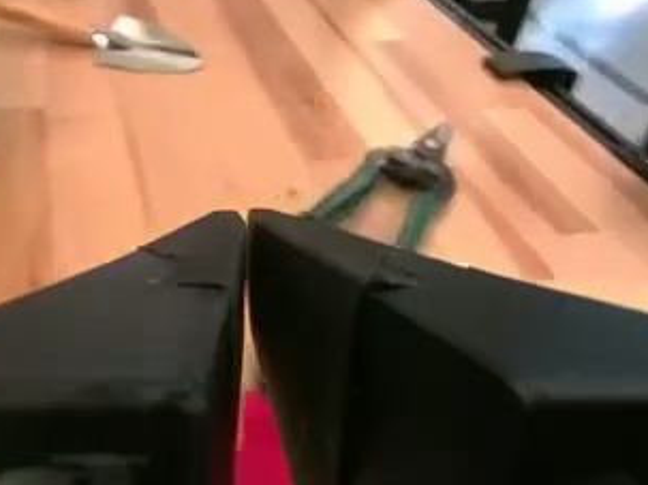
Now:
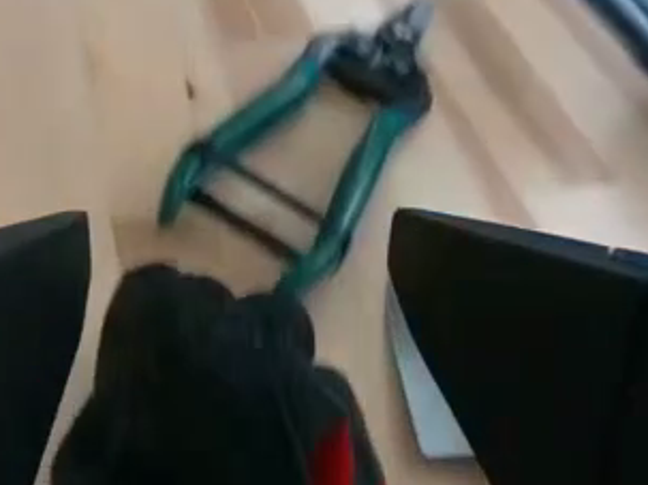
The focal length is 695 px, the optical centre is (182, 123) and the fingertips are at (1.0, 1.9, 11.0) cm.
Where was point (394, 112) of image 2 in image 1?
[432, 195]
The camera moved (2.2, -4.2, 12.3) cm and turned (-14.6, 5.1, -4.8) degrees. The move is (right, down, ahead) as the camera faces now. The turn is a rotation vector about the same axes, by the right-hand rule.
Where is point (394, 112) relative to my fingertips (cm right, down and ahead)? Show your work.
In image 1: (432, 195)
Lens distortion: small
Without the rotation = (432, 195) rotated by (14.6, -5.1, 4.8) degrees = (365, 35)
Parallax in y = 35 - 112 = -77 px
Pixels from centre = 35 - 123 = -88 px
Depth = (focal length × move down - pixels from centre × move ahead) / parallax = (695 × (-4.2) - (-88) × 12.3) / (-77) = (-2919 - (-1082.4)) / (-77) = -1836.6 / (-77) = 23.9 cm
Right of the camera = (x - centre x) × depth / focal length = (394 - 182) × 23.9 / 695 = 7.3 cm
Down from the camera = (y - centre y) × depth / focal length = (112 - 123) × 23.9 / 695 = -0.4 cm
From the fingertips = (right, down, depth) - fingertips = (7.3, -0.4, 23.9) - (1.0, 1.9, 11.0) = (6.3, -2.3, 12.9) cm
Between the fingers? no
